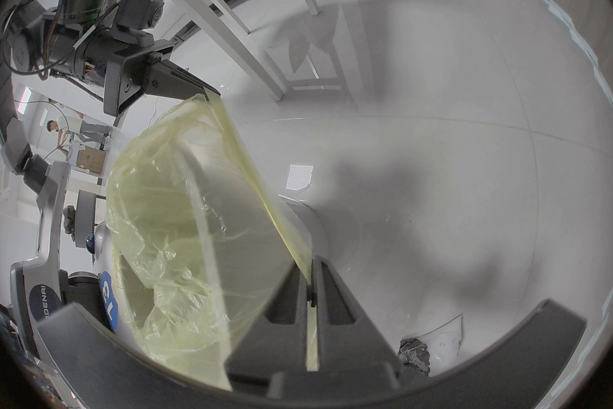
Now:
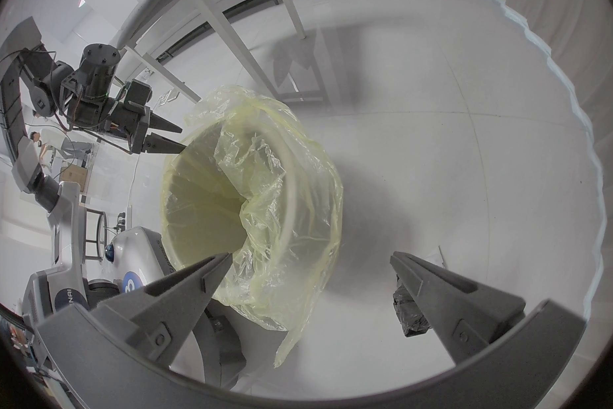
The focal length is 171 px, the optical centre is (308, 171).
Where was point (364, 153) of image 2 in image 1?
[386, 176]
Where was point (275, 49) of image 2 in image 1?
[282, 30]
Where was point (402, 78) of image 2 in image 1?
[445, 70]
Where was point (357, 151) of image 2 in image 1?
[377, 172]
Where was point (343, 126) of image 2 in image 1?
[360, 133]
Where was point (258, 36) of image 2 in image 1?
[266, 15]
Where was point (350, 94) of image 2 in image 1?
[373, 87]
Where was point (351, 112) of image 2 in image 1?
[373, 113]
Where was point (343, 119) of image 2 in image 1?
[361, 123]
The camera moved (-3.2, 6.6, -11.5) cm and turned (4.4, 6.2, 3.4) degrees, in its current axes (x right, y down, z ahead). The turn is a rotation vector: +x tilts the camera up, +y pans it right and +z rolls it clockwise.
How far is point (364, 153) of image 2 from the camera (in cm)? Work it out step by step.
In image 1: (386, 176)
Lens distortion: small
Corrected for the turn = (386, 176) rotated by (-4.4, -6.2, -3.4) degrees = (365, 185)
Parallax in y = 185 - 153 = 32 px
Pixels from centre = 185 - 171 = 14 px
Depth = (focal length * move down - pixels from centre * move ahead) / parallax = (171 * 6.6 - 14 * (-11.5)) / 32 = (1128.6 - (-161)) / 32 = 1289.6 / 32 = 40.3 cm
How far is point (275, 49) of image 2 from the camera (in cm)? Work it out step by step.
In image 1: (282, 30)
Lens distortion: too large to triangulate
Depth by eye: about 64.6 cm
